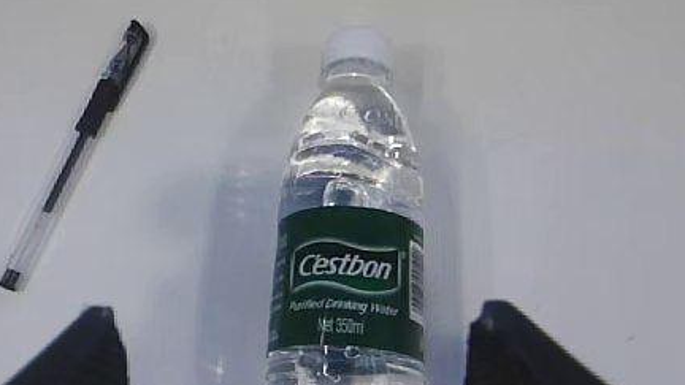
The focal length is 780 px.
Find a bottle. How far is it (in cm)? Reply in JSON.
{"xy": [346, 363], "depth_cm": 27.4}
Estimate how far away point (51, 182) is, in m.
0.380
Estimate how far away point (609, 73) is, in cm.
37.1
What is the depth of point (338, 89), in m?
0.336
